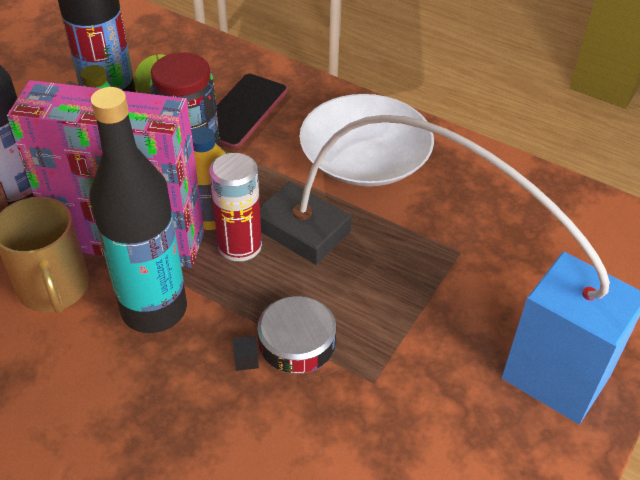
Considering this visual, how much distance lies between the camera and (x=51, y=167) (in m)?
0.920

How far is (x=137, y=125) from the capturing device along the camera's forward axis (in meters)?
0.863

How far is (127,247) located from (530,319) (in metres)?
0.401

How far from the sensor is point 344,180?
3.479 ft

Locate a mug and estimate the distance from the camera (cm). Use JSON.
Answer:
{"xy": [46, 263], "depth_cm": 89.8}

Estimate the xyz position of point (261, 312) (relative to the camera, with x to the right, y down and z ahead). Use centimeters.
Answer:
(-6.7, 8.3, 96.7)

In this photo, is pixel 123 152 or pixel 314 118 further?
pixel 314 118

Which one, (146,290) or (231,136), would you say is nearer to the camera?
(146,290)

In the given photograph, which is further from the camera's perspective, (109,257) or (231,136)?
(231,136)

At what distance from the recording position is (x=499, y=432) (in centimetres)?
86.9

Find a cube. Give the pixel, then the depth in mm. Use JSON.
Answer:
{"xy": [245, 353], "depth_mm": 900}

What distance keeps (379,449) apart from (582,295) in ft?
0.825

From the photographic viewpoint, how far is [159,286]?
894 millimetres

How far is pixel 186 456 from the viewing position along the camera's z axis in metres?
0.847

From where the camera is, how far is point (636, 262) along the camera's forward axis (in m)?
1.026

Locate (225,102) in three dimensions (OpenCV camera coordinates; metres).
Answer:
(-0.134, -0.195, 1.205)

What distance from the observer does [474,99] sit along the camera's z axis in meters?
2.643

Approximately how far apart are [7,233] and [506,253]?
1.910ft

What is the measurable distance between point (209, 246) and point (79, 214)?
15.8 cm
